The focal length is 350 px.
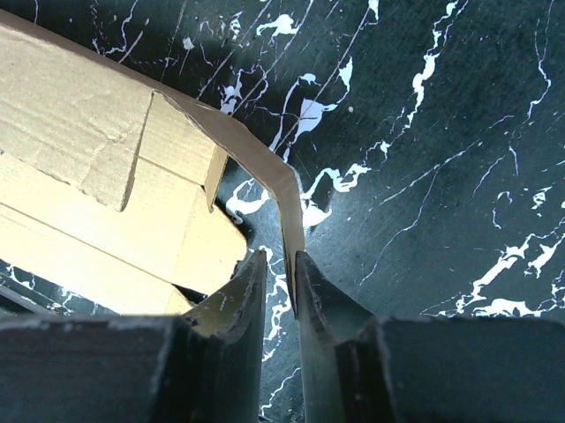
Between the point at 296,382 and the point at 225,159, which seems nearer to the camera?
the point at 225,159

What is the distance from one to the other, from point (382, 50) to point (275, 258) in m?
0.143

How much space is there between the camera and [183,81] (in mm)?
204

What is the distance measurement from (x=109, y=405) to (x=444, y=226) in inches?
8.16

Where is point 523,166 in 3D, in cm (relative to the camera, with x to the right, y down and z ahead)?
(12.7, -2.6, 18.3)

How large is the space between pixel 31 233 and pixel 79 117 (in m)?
0.204

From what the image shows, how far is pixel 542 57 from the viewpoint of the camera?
0.162m

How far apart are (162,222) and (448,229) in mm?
189

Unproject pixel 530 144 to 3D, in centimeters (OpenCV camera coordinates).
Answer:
(12.7, -3.7, 17.8)

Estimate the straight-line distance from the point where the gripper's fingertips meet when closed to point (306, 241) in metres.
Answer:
0.082

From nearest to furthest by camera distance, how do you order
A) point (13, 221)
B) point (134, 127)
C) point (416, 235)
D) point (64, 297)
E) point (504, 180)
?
point (134, 127) → point (504, 180) → point (416, 235) → point (13, 221) → point (64, 297)

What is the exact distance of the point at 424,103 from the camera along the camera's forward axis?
0.181m

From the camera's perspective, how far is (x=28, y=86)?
128mm

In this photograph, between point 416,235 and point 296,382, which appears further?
point 296,382

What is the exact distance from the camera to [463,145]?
0.185 metres

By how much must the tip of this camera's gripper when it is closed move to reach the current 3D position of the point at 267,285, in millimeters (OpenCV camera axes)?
(-11, 32, 102)

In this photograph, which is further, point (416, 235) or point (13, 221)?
point (13, 221)

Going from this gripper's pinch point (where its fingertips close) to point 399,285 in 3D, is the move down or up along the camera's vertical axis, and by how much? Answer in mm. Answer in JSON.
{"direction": "down", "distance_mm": 27}

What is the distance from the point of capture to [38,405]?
0.096 ft

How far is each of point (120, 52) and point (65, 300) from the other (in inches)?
8.85

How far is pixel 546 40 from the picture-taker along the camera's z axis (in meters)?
0.160

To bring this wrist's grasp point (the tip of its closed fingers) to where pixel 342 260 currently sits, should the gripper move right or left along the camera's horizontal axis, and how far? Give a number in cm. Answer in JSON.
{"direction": "right", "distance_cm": 3.9}

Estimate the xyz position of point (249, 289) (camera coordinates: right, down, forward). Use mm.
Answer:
(-10, 21, 98)

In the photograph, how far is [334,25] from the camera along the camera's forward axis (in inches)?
6.92

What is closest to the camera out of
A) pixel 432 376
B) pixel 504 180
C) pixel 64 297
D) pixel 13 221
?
pixel 432 376

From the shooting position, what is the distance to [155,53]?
201 millimetres

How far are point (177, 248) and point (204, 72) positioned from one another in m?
0.123
